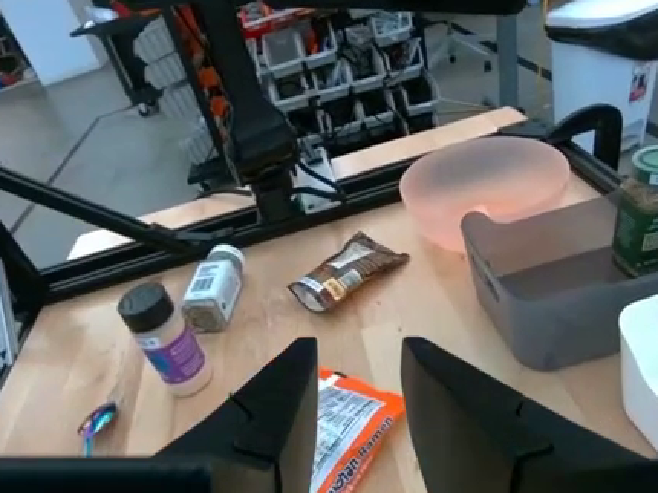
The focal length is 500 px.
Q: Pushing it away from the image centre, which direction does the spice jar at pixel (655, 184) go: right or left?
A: right
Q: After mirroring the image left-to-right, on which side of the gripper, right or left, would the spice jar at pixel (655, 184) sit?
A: left
